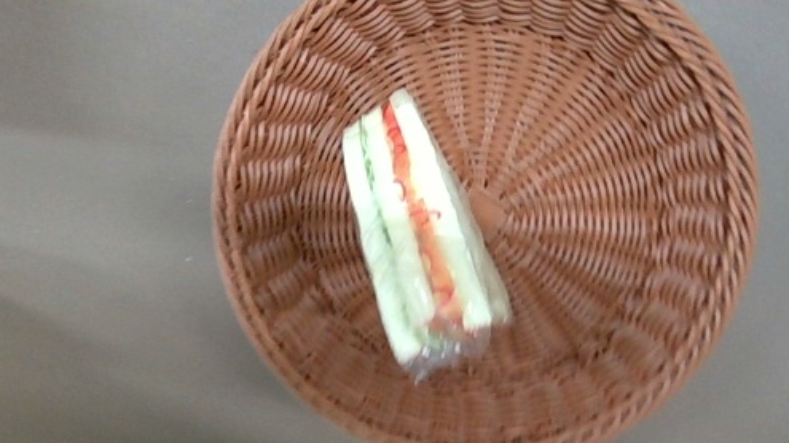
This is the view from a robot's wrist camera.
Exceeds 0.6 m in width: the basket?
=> No.
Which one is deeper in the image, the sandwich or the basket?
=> That's the basket.
